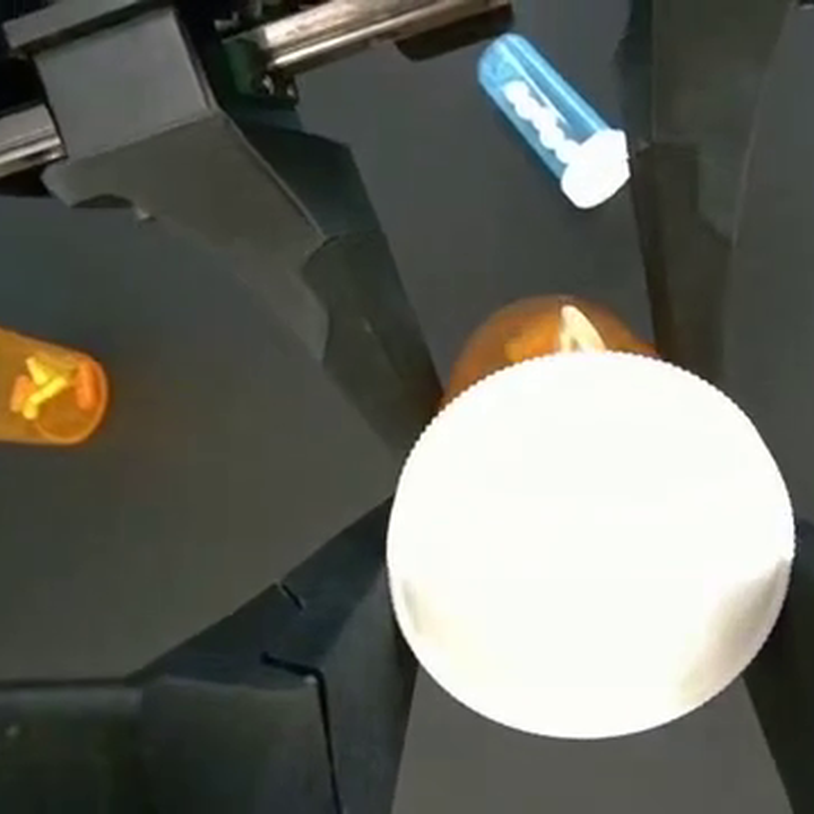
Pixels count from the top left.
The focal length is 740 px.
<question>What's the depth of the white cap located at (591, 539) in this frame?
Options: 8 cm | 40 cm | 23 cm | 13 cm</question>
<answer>8 cm</answer>
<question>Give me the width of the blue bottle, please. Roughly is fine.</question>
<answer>2 cm</answer>
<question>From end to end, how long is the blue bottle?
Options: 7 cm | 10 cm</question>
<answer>7 cm</answer>
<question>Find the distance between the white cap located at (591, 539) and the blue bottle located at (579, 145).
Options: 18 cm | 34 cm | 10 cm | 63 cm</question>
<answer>18 cm</answer>
